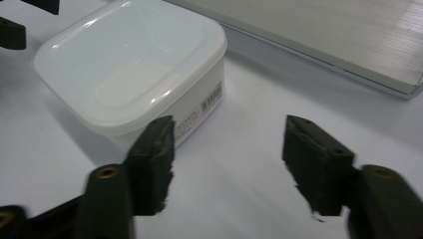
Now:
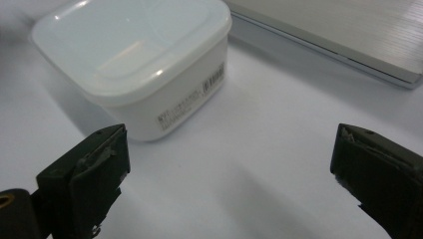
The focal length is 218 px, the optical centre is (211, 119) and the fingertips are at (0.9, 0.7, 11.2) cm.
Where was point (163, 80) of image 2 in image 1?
[163, 105]
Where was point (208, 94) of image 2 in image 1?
[206, 112]
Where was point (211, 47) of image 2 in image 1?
[207, 71]
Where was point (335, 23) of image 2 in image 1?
[330, 34]
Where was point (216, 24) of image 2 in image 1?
[213, 46]
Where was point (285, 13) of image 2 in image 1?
[281, 25]
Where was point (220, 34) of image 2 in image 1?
[217, 56]
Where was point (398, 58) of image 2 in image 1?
[393, 69]
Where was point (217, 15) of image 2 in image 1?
[213, 37]
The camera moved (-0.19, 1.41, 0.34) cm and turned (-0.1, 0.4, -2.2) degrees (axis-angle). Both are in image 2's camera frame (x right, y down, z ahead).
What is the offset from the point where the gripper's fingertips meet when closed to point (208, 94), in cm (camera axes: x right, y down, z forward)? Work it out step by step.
Match in image 1: (206, 112)
Lens distortion: small
Corrected for the turn = (206, 112) rotated by (0.1, -0.4, 2.2) degrees = (205, 111)
Parallax in y = 111 - 94 = 17 px
Pixels from centre = 111 - 119 = -8 px
Depth = (focal length * move down - pixels from centre * move ahead) / parallax = (218 * 1.41 - (-8) * 0.34) / 17 = (307.38 - (-2.72)) / 17 = 310.1 / 17 = 18.2 cm
Right of the camera = (x - centre x) * depth / focal length = (208 - 211) * 18.2 / 218 = -0.3 cm
Down from the camera = (y - centre y) * depth / focal length = (94 - 119) * 18.2 / 218 = -2.1 cm
From the fingertips = (right, down, depth) - fingertips = (-0.3, -2.1, 18.2) - (0.9, 0.7, 11.2) = (-1.2, -2.8, 7.0) cm
Between the fingers? no
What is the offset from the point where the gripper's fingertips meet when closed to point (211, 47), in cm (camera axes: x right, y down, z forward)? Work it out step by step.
Match in image 1: (207, 71)
Lens distortion: small
Corrected for the turn = (207, 71) rotated by (0.1, -0.4, 2.2) degrees = (207, 70)
Parallax in y = 70 - 47 = 23 px
Pixels from centre = 70 - 119 = -49 px
Depth = (focal length * move down - pixels from centre * move ahead) / parallax = (218 * 1.41 - (-49) * 0.34) / 23 = (307.38 - (-16.66)) / 23 = 324.04 / 23 = 14.1 cm
Right of the camera = (x - centre x) * depth / focal length = (211 - 211) * 14.1 / 218 = 0.0 cm
Down from the camera = (y - centre y) * depth / focal length = (47 - 119) * 14.1 / 218 = -4.7 cm
From the fingertips = (right, down, depth) - fingertips = (0.0, -4.7, 14.1) - (0.9, 0.7, 11.2) = (-0.9, -5.4, 2.9) cm
Between the fingers? no
